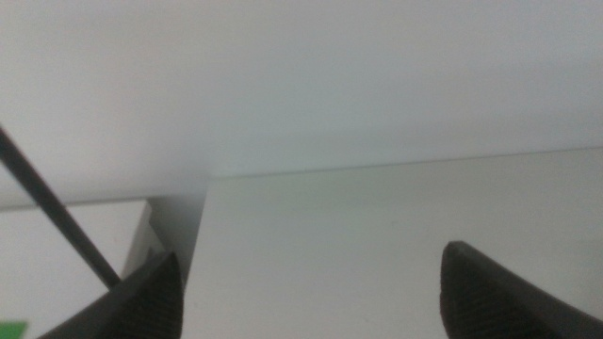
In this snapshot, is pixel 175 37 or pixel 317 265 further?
pixel 317 265

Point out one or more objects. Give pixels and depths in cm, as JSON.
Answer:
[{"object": "thin dark rod", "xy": [57, 217], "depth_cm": 44.1}]

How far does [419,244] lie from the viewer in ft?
1.897

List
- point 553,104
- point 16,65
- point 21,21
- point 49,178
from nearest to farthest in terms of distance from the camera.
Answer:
1. point 21,21
2. point 16,65
3. point 553,104
4. point 49,178

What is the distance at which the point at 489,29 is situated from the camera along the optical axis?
53.6cm

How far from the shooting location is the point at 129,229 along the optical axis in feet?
2.168

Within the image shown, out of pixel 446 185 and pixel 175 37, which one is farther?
pixel 446 185

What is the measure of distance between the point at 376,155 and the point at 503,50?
0.227 metres

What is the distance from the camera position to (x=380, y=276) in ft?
1.810

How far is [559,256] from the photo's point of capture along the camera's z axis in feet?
1.768

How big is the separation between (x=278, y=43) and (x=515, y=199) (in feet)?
1.304

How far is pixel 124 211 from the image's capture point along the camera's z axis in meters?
0.691

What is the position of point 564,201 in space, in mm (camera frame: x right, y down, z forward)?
(368, 44, 598)

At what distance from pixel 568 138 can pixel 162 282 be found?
0.703 meters

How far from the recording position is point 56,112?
61.0 cm

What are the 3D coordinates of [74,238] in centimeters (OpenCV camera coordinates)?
(-24.7, 7.5, 46.9)

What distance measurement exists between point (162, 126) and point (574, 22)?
0.563 m

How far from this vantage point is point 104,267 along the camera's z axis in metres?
0.523
